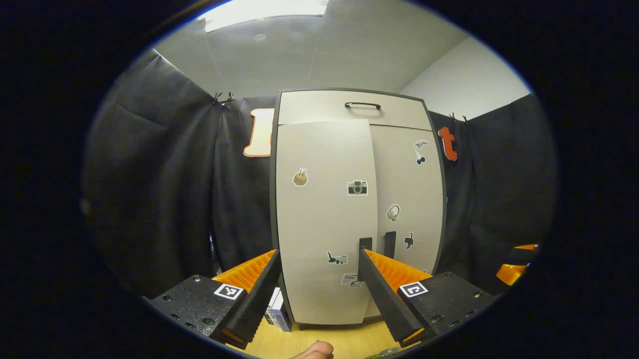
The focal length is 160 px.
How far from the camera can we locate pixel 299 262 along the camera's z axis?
32.6 centimetres

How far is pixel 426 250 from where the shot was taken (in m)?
0.33

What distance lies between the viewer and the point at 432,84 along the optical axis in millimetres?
1088

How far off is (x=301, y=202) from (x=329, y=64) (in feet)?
6.37

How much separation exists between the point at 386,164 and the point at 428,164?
13.8 centimetres

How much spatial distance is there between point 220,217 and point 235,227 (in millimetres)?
95

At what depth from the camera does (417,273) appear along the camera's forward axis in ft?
0.26

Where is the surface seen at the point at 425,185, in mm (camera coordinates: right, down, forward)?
(285, 10, 360)

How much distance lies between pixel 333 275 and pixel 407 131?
476 millimetres

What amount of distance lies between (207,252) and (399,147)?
2.925 ft

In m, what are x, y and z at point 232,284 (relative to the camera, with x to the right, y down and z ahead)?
(-0.056, 0.076, 0.072)

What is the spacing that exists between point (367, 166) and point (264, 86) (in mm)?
2240

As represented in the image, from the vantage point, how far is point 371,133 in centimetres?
39.1

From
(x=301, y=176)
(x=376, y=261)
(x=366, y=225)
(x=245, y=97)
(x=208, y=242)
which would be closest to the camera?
(x=376, y=261)

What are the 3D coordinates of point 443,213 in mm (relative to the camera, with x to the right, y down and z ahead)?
(366, 105, 354)

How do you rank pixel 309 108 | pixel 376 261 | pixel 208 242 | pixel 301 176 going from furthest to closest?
pixel 208 242 → pixel 309 108 → pixel 301 176 → pixel 376 261

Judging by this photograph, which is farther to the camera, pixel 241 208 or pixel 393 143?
pixel 241 208

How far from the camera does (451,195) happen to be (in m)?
0.64

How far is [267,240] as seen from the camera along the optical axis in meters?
0.70

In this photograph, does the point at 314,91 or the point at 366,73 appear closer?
the point at 314,91

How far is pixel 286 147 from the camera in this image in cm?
37.3

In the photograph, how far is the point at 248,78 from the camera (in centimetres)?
154.3

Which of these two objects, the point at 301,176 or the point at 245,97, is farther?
the point at 245,97
